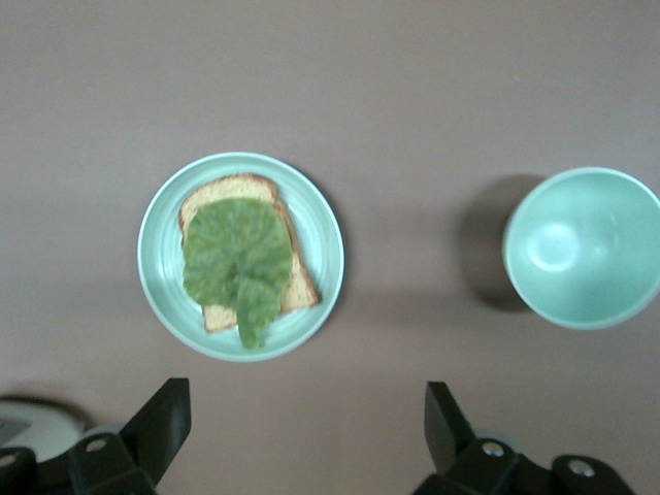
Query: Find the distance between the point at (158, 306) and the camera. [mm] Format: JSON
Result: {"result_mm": 388}
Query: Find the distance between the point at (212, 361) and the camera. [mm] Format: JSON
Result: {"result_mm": 418}
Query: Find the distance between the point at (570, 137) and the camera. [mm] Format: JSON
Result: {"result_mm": 374}
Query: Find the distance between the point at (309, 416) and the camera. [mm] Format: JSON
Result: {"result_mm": 418}
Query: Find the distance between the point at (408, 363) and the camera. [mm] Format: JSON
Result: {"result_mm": 406}
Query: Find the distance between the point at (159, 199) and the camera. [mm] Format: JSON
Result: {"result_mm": 379}
